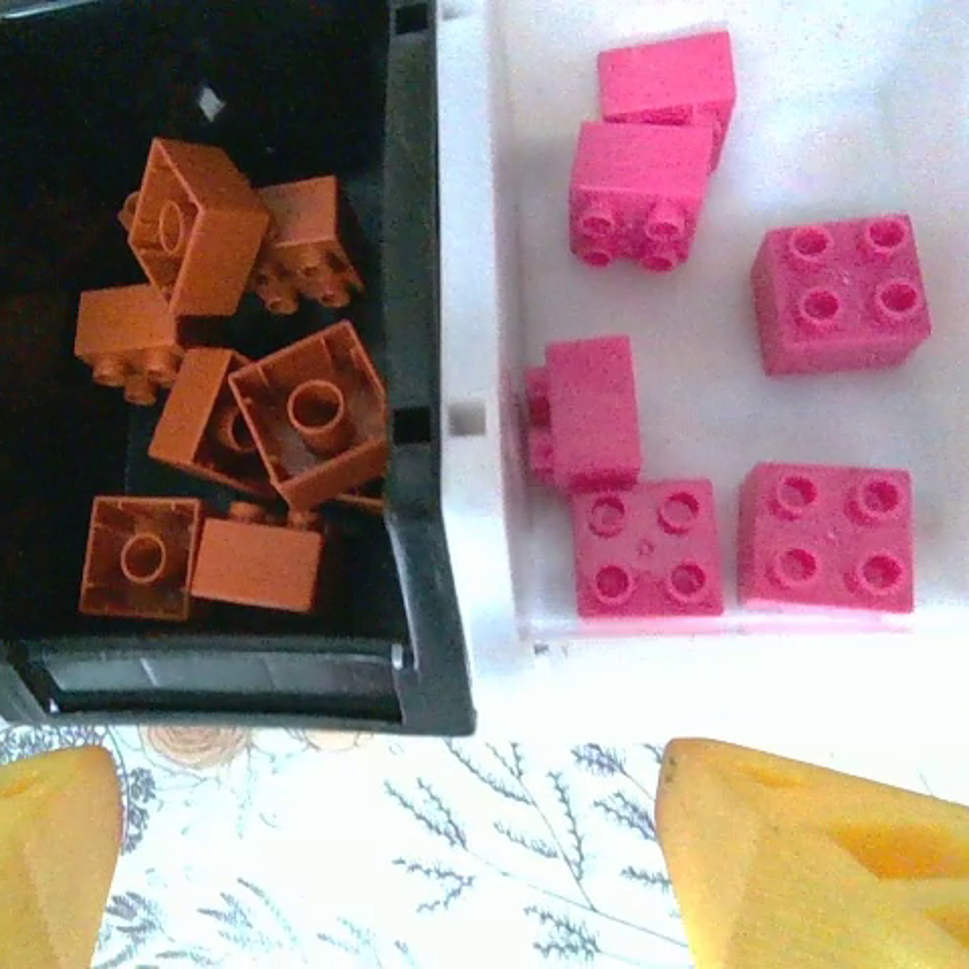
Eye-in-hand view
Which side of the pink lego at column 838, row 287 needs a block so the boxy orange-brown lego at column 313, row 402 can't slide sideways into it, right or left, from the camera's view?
left
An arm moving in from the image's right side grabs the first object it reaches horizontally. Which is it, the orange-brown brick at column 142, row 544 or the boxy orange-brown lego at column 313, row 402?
the boxy orange-brown lego
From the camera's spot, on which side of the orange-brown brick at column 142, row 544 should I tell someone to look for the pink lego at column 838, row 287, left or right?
right
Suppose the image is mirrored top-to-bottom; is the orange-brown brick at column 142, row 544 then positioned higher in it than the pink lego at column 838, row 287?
yes
